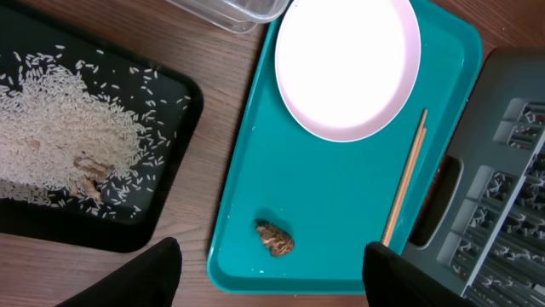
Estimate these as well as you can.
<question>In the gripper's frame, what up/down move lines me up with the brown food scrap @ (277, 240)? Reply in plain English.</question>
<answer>The up/down move of the end effector in its own frame that lines it up with the brown food scrap @ (277, 240) is 17.3 centimetres down.</answer>
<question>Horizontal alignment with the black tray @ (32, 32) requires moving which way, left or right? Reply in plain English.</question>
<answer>Looks like left.</answer>
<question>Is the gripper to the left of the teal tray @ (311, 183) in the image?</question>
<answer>Yes</answer>
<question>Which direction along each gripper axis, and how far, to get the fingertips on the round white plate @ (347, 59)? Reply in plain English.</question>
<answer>It's 8.7 centimetres to the right, 2.9 centimetres up and 27.0 centimetres forward in the gripper's frame.</answer>
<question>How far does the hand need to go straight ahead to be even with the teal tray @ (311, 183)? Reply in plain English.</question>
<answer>Approximately 23.9 centimetres.</answer>
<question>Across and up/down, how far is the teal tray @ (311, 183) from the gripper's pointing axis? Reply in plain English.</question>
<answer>To line the gripper up with the teal tray @ (311, 183) in its own frame, it should move 5.0 centimetres to the right and 12.3 centimetres down.</answer>
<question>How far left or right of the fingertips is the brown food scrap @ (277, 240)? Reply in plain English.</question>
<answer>0.5 centimetres to the right, more or less.</answer>
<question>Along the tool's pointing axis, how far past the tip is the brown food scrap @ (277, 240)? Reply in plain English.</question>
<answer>That'd be 18.9 centimetres.</answer>
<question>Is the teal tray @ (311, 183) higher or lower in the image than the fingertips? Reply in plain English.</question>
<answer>The teal tray @ (311, 183) is higher in the image.</answer>
